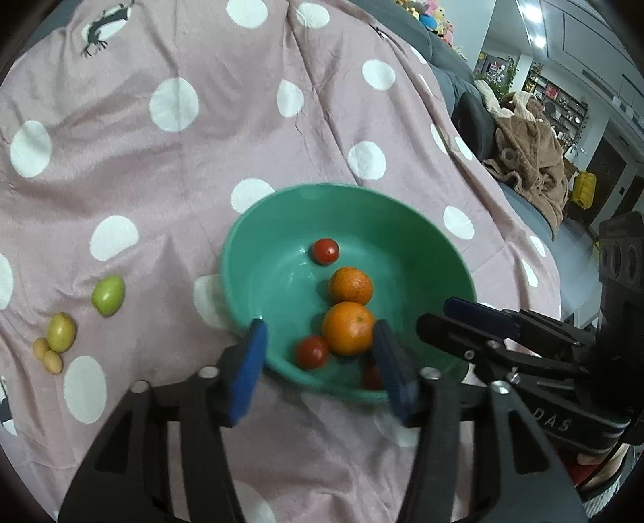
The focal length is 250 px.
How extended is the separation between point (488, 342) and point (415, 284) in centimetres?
16.4

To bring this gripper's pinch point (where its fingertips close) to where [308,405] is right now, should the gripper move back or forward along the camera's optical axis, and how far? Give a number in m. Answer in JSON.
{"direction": "forward", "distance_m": 0.029}

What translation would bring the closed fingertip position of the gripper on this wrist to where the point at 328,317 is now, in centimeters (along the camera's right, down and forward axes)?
(0.5, 0.9, 6.6)

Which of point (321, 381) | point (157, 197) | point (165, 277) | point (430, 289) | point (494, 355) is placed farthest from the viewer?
point (157, 197)

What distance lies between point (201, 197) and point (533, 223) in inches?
35.82

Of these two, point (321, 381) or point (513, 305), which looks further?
point (513, 305)

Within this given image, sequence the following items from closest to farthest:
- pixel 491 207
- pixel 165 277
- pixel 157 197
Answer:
pixel 165 277 < pixel 157 197 < pixel 491 207

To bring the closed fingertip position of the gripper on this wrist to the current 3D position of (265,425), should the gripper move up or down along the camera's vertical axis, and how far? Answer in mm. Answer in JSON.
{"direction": "down", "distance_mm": 76}

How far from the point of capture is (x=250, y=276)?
0.210 m

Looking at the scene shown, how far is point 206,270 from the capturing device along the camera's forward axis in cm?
21.2

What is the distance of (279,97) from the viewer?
32.6cm

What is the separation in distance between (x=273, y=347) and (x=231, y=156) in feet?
0.890

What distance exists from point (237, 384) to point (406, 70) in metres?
0.598

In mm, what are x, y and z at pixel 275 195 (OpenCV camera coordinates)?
(-42, -61, 214)

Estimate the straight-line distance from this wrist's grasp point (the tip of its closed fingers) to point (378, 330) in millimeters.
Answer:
36

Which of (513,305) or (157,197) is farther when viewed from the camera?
(513,305)

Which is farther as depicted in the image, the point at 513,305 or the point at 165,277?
the point at 513,305

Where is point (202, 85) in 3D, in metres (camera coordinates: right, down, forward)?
(-0.152, -0.224, 0.224)

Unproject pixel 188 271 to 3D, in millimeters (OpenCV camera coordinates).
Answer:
(-121, 8, 200)

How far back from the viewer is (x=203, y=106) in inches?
9.59

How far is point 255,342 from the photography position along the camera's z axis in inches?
3.86

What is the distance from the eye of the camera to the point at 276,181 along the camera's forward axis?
356 mm

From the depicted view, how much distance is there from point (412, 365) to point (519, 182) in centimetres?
105.5

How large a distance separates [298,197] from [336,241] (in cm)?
7.3

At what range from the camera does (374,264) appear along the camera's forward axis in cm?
28.2

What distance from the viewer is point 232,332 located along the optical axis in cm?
16.9

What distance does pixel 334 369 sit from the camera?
193mm
